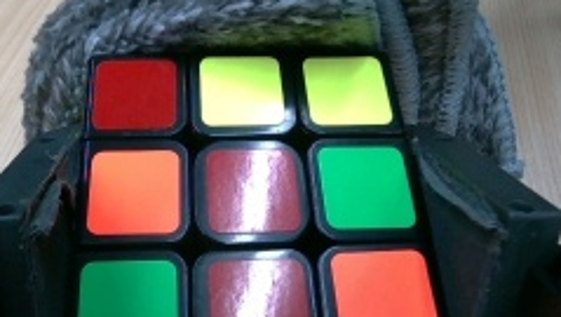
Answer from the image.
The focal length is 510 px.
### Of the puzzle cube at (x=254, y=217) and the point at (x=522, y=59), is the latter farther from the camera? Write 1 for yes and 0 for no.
1

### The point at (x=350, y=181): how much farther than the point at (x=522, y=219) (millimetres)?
20 mm

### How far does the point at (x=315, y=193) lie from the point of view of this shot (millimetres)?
92 mm

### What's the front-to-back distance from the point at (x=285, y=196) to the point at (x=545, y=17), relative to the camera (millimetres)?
202 mm

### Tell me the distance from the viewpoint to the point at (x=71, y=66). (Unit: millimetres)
116 mm

